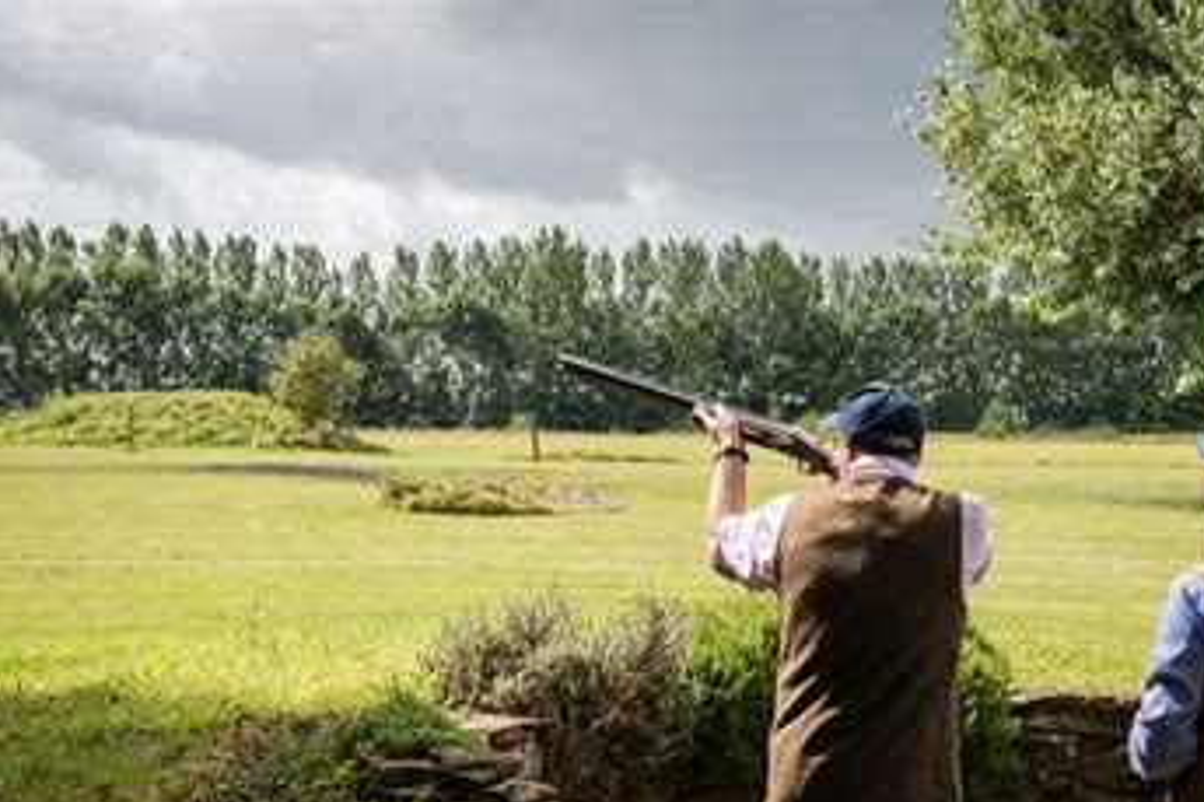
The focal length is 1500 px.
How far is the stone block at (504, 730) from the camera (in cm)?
574.0
